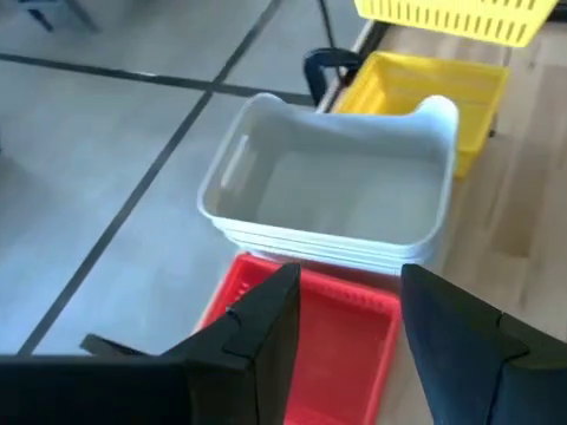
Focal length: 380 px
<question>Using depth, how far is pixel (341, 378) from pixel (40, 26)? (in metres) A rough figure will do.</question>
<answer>4.0</answer>
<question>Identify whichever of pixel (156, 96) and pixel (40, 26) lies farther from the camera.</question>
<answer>pixel (40, 26)</answer>
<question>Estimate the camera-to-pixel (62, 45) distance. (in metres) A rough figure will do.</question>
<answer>3.0</answer>
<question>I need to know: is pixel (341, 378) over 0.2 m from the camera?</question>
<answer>Yes</answer>
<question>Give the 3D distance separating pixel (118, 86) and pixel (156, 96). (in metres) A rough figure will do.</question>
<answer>0.4</answer>
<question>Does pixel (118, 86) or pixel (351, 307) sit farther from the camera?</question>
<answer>pixel (118, 86)</answer>
